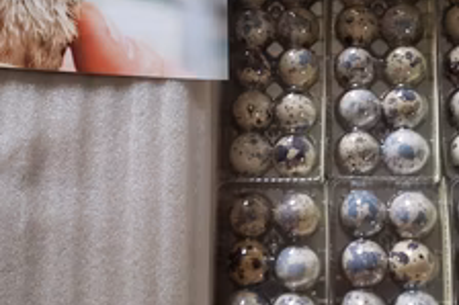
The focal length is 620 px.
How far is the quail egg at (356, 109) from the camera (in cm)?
38.3
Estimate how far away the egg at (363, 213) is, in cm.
36.5
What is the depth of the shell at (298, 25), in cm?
39.0
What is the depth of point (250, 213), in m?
0.358
